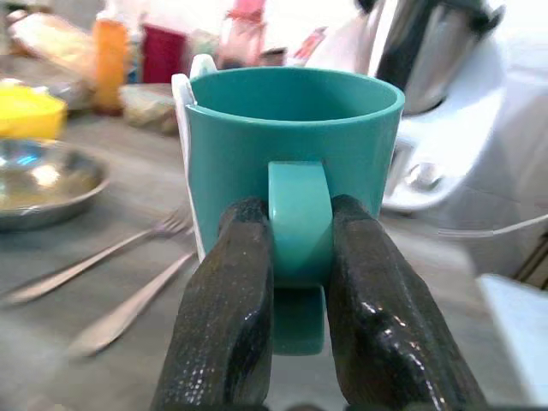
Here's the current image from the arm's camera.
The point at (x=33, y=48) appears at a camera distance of 58 cm.
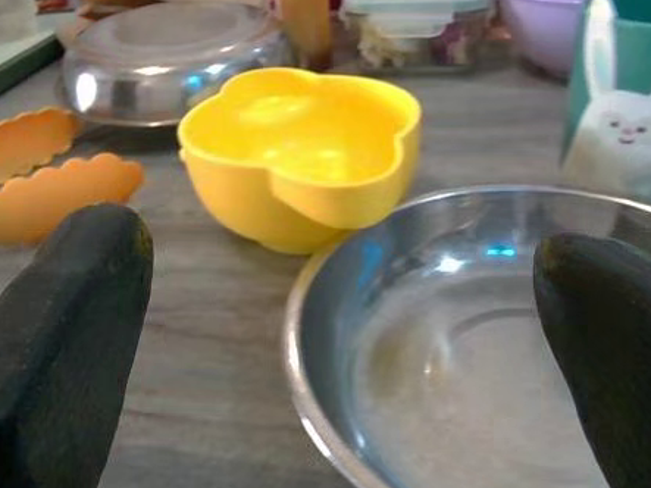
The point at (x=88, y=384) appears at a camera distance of 7 cm.
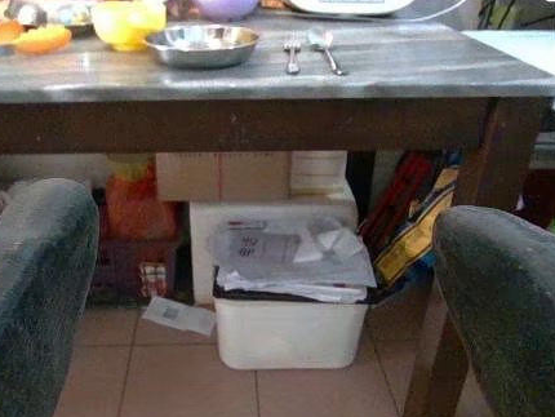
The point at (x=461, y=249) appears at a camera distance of 10 cm.
